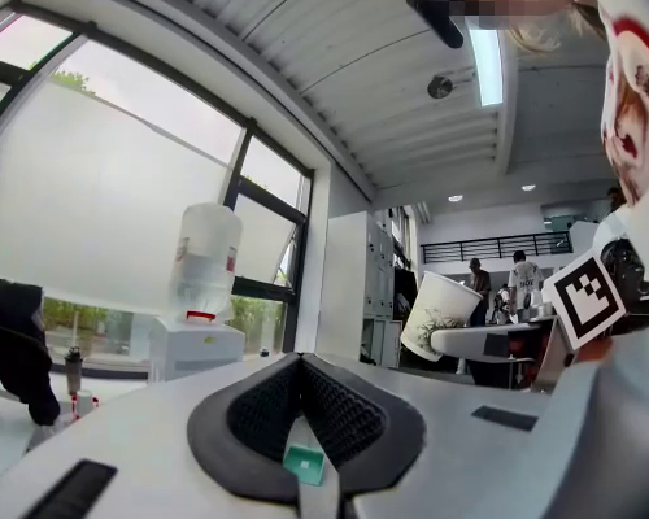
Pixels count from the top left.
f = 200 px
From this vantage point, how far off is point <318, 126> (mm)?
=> Approx. 1798 millimetres.
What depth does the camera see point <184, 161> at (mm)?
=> Approx. 1115 millimetres.
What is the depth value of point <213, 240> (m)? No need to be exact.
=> Approx. 0.67 metres.
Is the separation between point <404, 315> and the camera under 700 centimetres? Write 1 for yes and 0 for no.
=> 1
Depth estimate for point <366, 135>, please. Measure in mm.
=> Approx. 2059 millimetres.
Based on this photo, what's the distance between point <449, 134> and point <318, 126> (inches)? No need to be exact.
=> Approx. 59 inches.
